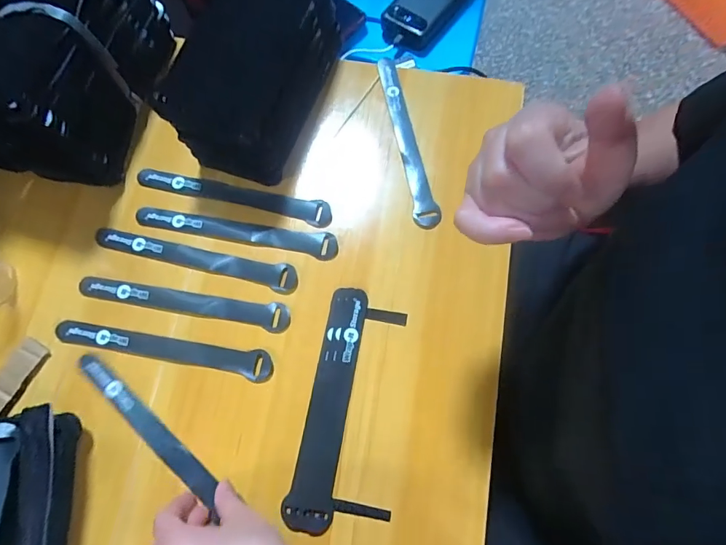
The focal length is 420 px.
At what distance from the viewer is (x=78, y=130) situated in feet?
1.339

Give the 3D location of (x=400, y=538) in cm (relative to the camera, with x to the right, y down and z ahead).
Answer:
(3.0, 21.5, 33.5)

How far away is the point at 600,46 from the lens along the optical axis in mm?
1354

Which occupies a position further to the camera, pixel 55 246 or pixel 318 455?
pixel 55 246

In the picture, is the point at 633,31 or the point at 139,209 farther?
the point at 633,31

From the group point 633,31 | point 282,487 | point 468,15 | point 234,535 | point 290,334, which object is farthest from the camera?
point 633,31

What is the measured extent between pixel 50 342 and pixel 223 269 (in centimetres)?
17.3

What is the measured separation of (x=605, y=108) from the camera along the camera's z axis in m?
0.172

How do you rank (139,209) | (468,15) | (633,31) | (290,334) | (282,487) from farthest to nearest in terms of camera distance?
(633,31) > (468,15) > (139,209) > (290,334) > (282,487)

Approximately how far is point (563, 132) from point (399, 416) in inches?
10.38

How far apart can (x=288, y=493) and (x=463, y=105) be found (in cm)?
44.6

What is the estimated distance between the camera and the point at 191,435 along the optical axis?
0.367 meters

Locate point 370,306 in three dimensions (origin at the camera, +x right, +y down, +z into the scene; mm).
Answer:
(7, 32, 391)

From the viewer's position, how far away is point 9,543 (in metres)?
0.303

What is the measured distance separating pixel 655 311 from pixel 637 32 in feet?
5.393

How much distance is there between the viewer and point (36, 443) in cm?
31.9

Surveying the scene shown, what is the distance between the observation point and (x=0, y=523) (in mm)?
299

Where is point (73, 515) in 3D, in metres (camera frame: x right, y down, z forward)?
(-0.244, 0.204, 0.352)

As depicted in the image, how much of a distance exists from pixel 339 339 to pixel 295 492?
0.132 metres

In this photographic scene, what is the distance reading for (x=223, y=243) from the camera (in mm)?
416

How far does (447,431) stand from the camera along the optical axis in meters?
0.366

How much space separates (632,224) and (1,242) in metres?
0.568

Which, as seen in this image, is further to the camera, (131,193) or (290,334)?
(131,193)
